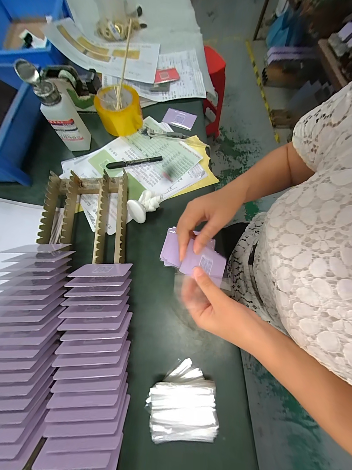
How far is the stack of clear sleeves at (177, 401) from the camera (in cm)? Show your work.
Opposite edges: (187, 358), (187, 441)
Real size ~ 13.2 cm
Size in pixels = 441 - 358 = 83 px
Focal length ~ 160 px
Depth = focal length * real size / size in pixels = 160 * 13.2 / 83 = 25.4 cm
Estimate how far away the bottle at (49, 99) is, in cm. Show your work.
Opposite edges: (26, 60), (86, 151)
Real size ~ 23.8 cm
Size in pixels = sqrt((86 - 26)**2 + (151 - 60)**2) = 109 px
Depth = focal length * real size / size in pixels = 160 * 23.8 / 109 = 34.9 cm
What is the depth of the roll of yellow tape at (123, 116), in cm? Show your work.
Opposite edges: (117, 85), (117, 136)
Real size ~ 13.2 cm
Size in pixels = 136 - 85 = 51 px
Depth = focal length * real size / size in pixels = 160 * 13.2 / 51 = 41.4 cm
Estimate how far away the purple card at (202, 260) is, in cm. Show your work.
Opposite edges: (185, 255), (224, 270)
Real size ~ 6.7 cm
Size in pixels = sqrt((224 - 185)**2 + (270 - 255)**2) = 42 px
Depth = focal length * real size / size in pixels = 160 * 6.7 / 42 = 25.5 cm
